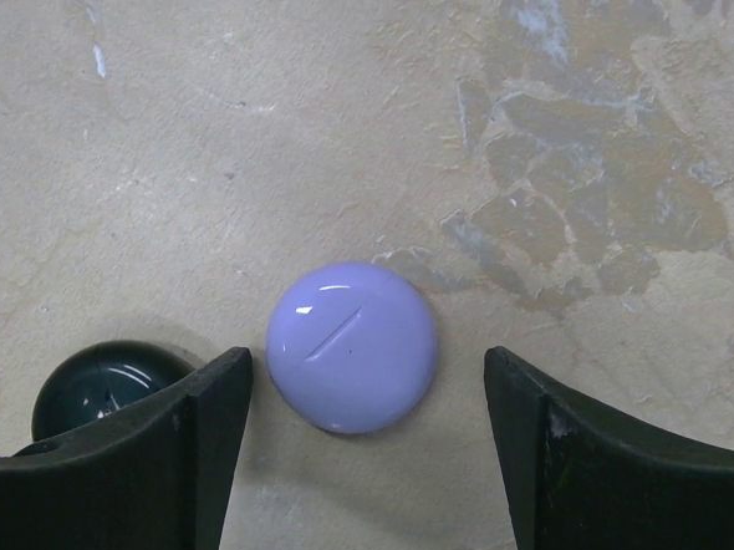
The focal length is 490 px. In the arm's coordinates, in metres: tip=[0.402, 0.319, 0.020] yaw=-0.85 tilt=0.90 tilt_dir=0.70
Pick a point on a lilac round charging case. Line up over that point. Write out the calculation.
Lilac round charging case: at (352, 346)
Spot straight below the gripper: (367, 356)
Error right in the picture ≈ -0.005 m
Error up in the picture ≈ 0.004 m
Picture right, in the arm's axes = (cos(yaw), sin(yaw)) = (cos(-0.85), sin(-0.85)) = (0.660, -0.751)
Picture up, in the arm's axes = (-sin(yaw), cos(yaw)) = (0.751, 0.660)
Move = error right * picture right + error up * picture up = -0.005 * (0.660, -0.751) + 0.004 * (0.751, 0.660) = (0.000, 0.006) m
New position = tip + move = (0.402, 0.319) + (0.000, 0.006) = (0.402, 0.325) m
Length of the move = sqrt(0.000^2 + 0.006^2) = 0.006 m
Lined up to begin with (within 0.02 m)? 0.006 < 0.02, so yes
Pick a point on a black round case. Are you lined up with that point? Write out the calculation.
Black round case: at (100, 388)
Spot straight below the gripper: (367, 356)
Error right in the picture ≈ -0.074 m
Error up in the picture ≈ -0.007 m
Picture right, in the arm's axes = (cos(yaw), sin(yaw)) = (cos(-0.85), sin(-0.85)) = (0.660, -0.751)
Picture up, in the arm's axes = (-sin(yaw), cos(yaw)) = (0.751, 0.660)
Move = error right * picture right + error up * picture up = -0.074 * (0.660, -0.751) + (-0.007) * (0.751, 0.660) = (-0.054, 0.051) m
New position = tip + move = (0.402, 0.319) + (-0.054, 0.051) = (0.348, 0.370) m
Length of the move = sqrt((-0.054)^2 + 0.051^2) = 0.074 m
Lined up (within 0.02 m)? 0.074 >= 0.02, so no
